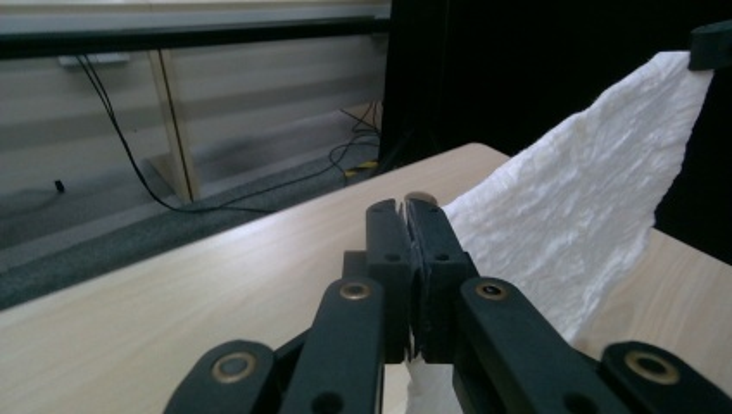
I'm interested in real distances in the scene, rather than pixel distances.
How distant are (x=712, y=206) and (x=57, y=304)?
1224 millimetres

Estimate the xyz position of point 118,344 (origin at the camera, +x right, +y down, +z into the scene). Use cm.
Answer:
(-21.5, 12.1, 32.4)

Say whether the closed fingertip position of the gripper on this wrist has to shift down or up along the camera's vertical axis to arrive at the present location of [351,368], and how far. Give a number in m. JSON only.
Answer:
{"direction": "down", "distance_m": 0.017}

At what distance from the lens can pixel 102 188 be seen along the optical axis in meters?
1.498

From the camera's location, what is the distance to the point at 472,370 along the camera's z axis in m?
0.069

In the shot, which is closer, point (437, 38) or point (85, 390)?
point (85, 390)

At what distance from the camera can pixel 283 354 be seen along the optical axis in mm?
65

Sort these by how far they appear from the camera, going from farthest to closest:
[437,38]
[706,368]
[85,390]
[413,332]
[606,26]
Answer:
[437,38]
[606,26]
[706,368]
[85,390]
[413,332]

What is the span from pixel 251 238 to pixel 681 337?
0.483 metres

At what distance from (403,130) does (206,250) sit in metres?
1.224

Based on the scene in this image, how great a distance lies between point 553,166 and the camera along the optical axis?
0.172 metres

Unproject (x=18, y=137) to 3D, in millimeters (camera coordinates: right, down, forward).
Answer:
(-974, -195, 1044)

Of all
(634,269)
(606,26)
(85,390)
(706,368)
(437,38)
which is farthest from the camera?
(437,38)

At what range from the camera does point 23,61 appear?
970 mm

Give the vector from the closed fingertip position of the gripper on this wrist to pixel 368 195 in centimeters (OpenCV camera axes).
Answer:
(-0.4, -2.2, 43.2)

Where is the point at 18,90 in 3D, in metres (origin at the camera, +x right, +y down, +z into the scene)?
(-0.925, -0.310, 0.992)

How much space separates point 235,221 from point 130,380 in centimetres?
117.3

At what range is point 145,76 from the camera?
1178mm

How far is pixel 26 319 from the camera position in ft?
1.099

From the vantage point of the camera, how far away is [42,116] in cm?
105.4

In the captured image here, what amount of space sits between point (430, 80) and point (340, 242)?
105.5 cm

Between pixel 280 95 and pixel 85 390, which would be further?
pixel 280 95

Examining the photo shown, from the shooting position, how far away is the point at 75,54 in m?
0.930

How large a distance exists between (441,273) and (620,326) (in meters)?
0.424

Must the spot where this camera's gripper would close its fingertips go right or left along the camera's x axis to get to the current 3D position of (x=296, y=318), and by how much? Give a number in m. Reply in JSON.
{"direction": "left", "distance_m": 0.077}

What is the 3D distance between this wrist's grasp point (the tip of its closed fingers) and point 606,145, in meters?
0.131

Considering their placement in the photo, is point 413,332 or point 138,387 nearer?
point 413,332
